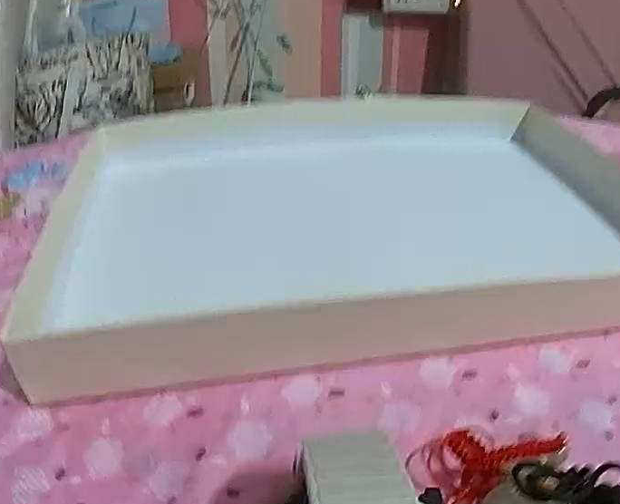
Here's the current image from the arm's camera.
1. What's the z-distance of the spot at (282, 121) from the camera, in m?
0.416 metres
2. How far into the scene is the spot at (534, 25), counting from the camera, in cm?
112.1 centimetres
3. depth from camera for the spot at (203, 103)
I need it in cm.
124.7 centimetres
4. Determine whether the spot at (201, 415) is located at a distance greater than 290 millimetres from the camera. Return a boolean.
false
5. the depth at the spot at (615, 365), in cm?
21.4 centimetres
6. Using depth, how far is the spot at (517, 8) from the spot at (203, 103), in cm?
72.3 centimetres
